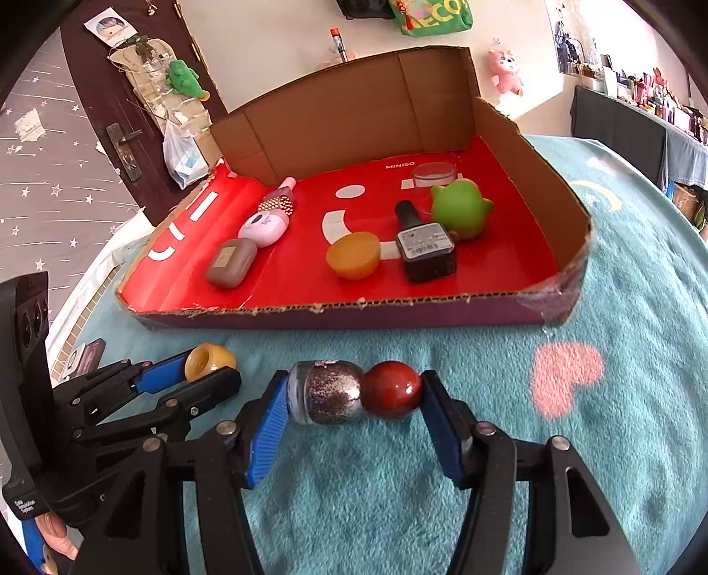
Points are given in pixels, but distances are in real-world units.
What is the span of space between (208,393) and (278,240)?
0.17 m

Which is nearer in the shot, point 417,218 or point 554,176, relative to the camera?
point 554,176

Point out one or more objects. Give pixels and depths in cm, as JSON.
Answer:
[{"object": "glitter bottle", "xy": [354, 392], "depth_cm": 10.6}]

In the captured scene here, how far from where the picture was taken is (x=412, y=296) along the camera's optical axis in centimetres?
16.3

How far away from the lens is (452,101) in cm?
22.8

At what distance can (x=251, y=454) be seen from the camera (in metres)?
0.07

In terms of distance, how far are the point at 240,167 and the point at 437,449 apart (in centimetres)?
42.2

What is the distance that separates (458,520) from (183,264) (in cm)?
32.7

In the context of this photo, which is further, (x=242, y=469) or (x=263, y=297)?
(x=263, y=297)

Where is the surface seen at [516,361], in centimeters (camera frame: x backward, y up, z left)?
(-11.9, -2.8, -8.3)

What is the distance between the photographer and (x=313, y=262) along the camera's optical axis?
211 mm

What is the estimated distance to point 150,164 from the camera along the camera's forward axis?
70.8 cm

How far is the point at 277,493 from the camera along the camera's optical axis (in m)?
0.11

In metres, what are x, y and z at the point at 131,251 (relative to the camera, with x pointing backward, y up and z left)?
(-0.619, 0.175, 0.695)

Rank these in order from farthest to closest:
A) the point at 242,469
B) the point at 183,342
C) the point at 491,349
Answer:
1. the point at 183,342
2. the point at 491,349
3. the point at 242,469

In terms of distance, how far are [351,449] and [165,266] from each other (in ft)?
0.92

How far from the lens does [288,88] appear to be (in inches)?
9.64

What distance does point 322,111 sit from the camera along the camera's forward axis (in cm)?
26.8
